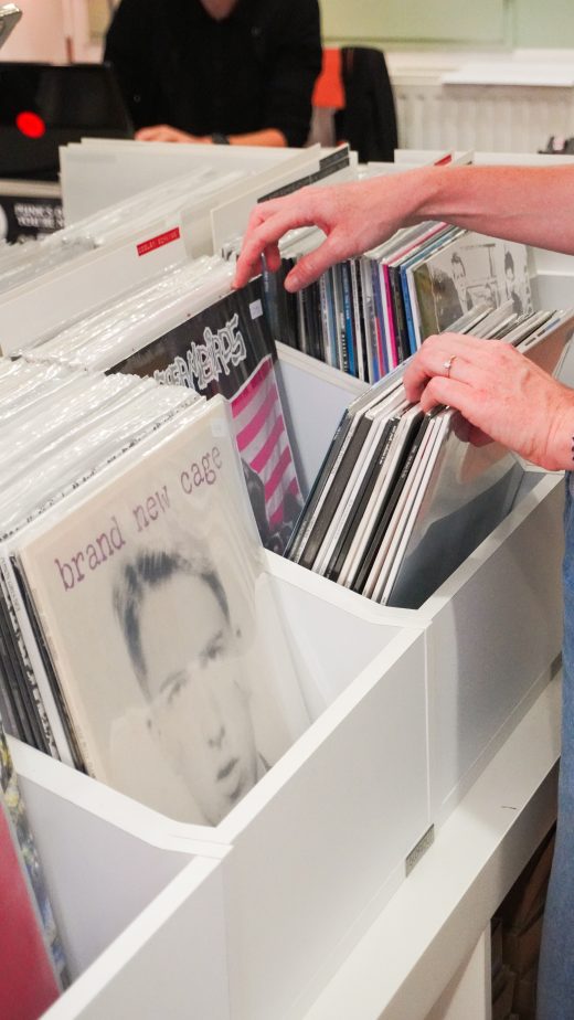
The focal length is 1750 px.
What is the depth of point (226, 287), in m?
1.984
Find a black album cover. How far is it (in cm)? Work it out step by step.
Position in the image: (250, 395)
Edges: (201, 311), (291, 530)
Size in the image = √((291 − 201)² + (530 − 311)²) = 237 px
Actual size ≈ 27.0 cm
Distance from the camera = focal length × actual size ÷ size in the image = 1750 × 27.0 ÷ 237 = 199.4 cm
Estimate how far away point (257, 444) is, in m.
2.014
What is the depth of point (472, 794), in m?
1.891
